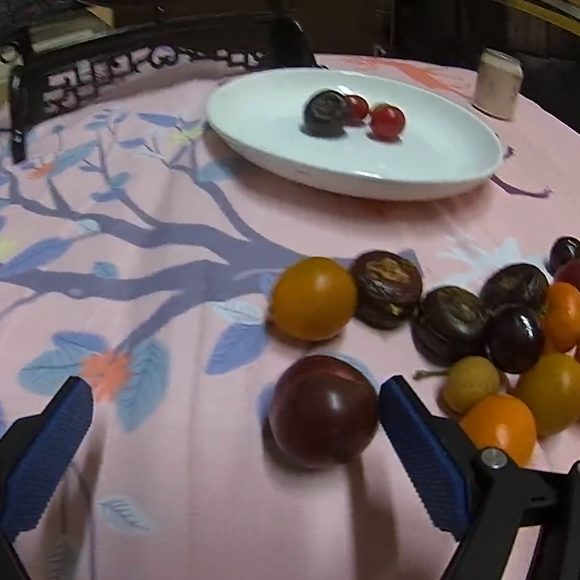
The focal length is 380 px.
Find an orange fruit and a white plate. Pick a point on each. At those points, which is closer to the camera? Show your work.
Orange fruit: at (314, 298), depth ~ 15.0 cm
White plate: at (445, 153), depth ~ 29.3 cm
Compare the depths: 15.0 < 29.3
Closer: orange fruit
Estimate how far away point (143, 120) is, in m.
0.354
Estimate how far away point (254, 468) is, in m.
0.127
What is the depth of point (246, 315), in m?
0.178
